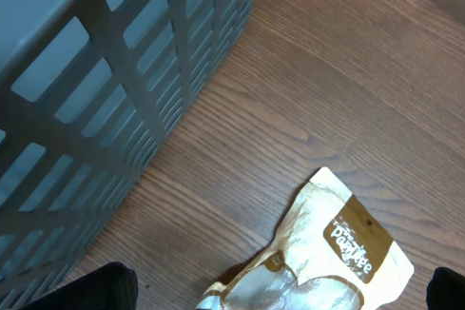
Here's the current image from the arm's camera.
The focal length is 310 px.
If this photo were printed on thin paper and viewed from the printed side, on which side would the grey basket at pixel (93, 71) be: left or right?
Left
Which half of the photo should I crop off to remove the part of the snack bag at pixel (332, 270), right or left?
Right
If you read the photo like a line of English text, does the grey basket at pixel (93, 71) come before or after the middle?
Before
